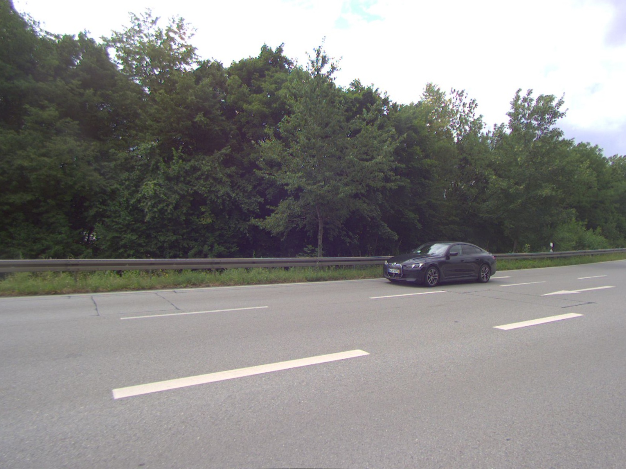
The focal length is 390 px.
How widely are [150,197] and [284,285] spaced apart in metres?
10.5

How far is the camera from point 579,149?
4362cm

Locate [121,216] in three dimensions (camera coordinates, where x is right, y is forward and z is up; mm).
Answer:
(-9618, 19114, 858)

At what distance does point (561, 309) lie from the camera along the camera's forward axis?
833cm

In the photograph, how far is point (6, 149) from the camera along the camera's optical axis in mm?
17390

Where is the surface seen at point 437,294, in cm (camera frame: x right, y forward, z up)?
(327, 1022, -151)

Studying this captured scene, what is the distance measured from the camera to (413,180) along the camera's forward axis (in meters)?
25.1

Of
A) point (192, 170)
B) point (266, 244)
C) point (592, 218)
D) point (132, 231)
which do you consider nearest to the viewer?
point (132, 231)

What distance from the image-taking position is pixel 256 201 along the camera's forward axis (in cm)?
2097

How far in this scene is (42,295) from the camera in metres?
8.85

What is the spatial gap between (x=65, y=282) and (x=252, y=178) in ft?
40.5

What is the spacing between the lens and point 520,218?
26142 mm

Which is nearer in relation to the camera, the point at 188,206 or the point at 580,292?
the point at 580,292

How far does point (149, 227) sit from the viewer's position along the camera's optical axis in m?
20.1

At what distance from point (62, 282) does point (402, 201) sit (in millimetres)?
20209

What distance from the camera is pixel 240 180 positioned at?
21.3m

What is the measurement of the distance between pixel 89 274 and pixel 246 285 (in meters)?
5.66

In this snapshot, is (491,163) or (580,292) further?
(491,163)

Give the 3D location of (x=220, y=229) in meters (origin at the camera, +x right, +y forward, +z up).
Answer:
(-5.73, 23.57, 0.30)

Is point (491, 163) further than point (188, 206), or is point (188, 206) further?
point (491, 163)

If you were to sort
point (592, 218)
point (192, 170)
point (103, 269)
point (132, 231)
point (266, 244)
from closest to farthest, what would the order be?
1. point (103, 269)
2. point (132, 231)
3. point (192, 170)
4. point (266, 244)
5. point (592, 218)

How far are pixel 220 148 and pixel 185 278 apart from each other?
1038 centimetres

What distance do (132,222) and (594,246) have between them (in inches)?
1288
